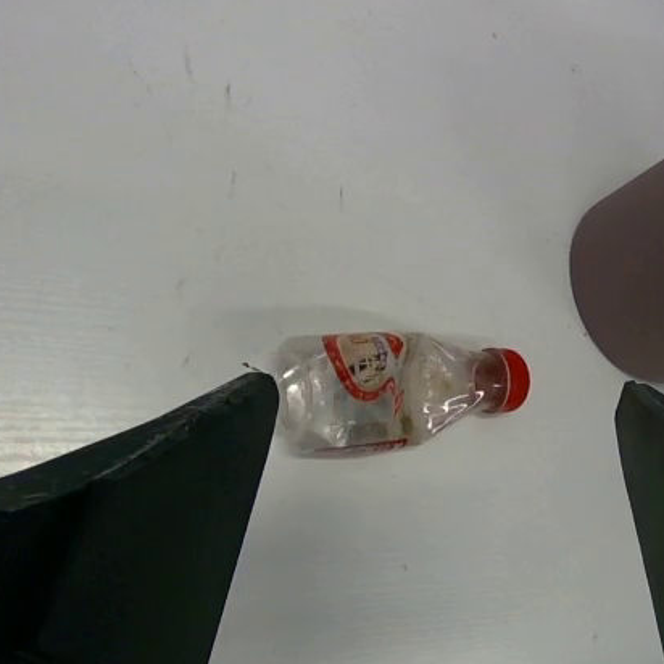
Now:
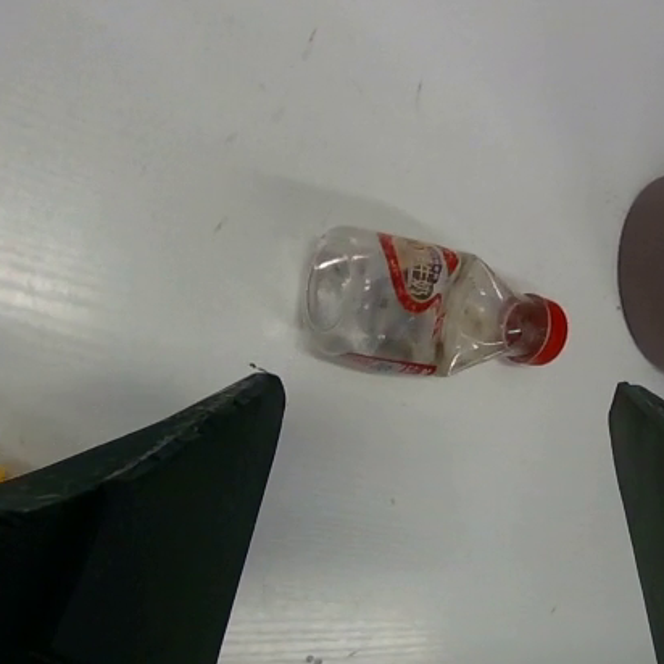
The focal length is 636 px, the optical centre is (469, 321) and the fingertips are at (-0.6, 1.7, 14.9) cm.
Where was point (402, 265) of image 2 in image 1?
[346, 362]
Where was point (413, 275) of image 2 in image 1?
[360, 369]
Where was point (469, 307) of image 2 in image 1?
[435, 372]
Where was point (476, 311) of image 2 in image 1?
[443, 375]
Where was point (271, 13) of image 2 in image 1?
[194, 168]
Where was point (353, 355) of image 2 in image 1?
[326, 449]
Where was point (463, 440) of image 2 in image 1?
[459, 496]
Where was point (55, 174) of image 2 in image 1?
[36, 354]
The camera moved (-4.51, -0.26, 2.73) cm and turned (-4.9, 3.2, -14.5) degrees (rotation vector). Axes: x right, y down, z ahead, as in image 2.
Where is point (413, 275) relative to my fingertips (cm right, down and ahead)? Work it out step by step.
Match in image 1: (360, 369)
Lens distortion: small
Corrected for the turn = (360, 369) rotated by (4.9, -3.2, 14.5) degrees = (322, 282)
Shift in x = 322 - 413 = -91 px
Pixels from centre = 322 - 469 = -147 px
Depth = (focal length · move right - pixels from centre · move ahead) / shift = (636 · (-4.51) - (-147) · 2.73) / (-91) = (-2868.36 - (-401.31)) / (-91) = -2467.05 / (-91) = 27.1 cm
Right of the camera = (x - centre x) · depth / focal length = (413 - 469) · 27.1 / 636 = -2.4 cm
Down from the camera = (y - centre y) · depth / focal length = (275 - 321) · 27.1 / 636 = -2.0 cm
Offset = (right, down, depth) - fingertips = (-2.4, -2.0, 27.1) - (-0.6, 1.7, 14.9) = (-1.8, -3.7, 12.2) cm
Between the fingers? no
